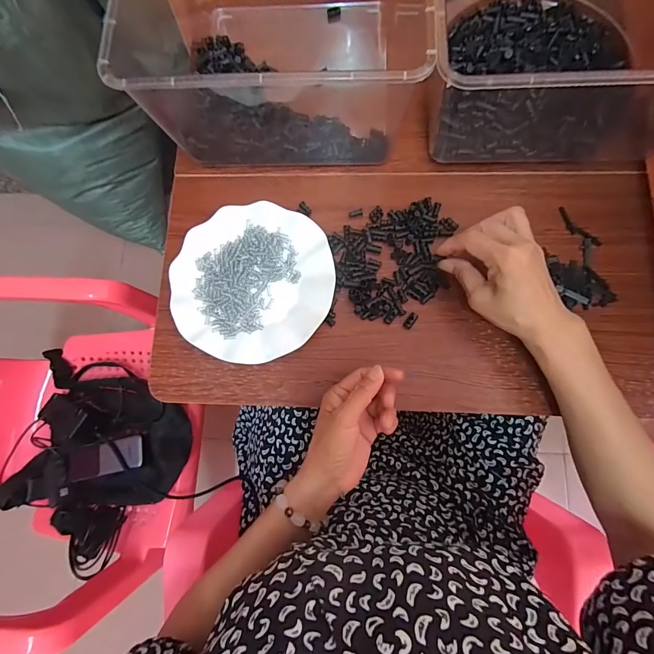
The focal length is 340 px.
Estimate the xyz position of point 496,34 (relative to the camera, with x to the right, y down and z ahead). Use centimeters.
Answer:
(22.1, -38.1, 44.9)

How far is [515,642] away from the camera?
196 millimetres

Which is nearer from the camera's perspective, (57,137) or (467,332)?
(467,332)

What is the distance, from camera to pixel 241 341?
1.278ft

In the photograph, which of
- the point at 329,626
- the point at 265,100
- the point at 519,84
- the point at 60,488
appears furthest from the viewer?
the point at 60,488

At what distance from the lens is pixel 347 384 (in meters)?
0.353

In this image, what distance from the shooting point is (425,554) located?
24.7cm

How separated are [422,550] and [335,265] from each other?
0.288 m

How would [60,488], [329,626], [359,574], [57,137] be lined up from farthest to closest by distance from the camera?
[57,137] > [60,488] > [359,574] > [329,626]

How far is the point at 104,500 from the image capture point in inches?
22.79

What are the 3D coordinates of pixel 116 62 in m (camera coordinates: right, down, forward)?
(-0.430, -0.540, 0.704)

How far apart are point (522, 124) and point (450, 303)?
21.6 cm

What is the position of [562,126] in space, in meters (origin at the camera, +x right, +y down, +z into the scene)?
(0.267, -0.227, 0.391)

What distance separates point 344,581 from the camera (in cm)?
23.5

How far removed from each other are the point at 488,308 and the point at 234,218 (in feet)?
0.986

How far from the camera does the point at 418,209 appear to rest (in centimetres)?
41.3

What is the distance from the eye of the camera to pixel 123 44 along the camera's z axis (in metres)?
0.705

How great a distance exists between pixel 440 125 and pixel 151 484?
2.197 feet

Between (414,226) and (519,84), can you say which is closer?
(519,84)

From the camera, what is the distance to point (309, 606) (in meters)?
0.221

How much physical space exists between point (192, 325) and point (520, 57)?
0.479 metres

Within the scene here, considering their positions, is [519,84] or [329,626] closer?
[329,626]

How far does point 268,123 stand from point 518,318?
14.33 inches
